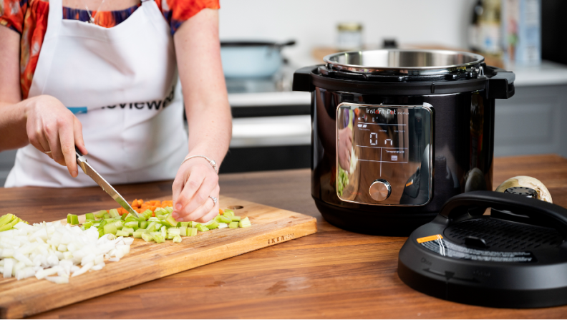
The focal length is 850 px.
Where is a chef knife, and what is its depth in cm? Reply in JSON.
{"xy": [102, 182], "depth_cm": 135.5}
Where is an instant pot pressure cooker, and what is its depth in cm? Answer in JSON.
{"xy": [399, 133], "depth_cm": 121.9}
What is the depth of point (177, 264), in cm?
118.7
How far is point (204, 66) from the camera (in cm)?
151.9
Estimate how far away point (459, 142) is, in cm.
123.6
